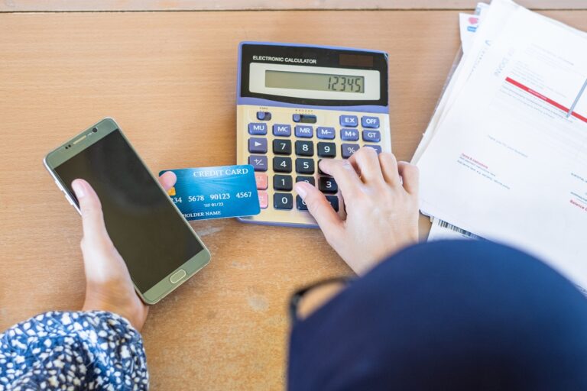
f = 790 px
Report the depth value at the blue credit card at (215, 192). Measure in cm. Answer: 69.2 cm
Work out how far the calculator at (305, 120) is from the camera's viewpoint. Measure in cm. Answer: 73.5 cm
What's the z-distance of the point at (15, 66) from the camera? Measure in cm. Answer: 73.3 cm
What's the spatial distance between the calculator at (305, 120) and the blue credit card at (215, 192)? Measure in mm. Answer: 112 mm
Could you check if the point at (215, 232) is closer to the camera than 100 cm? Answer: yes
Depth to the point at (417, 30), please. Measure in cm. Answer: 82.0 cm
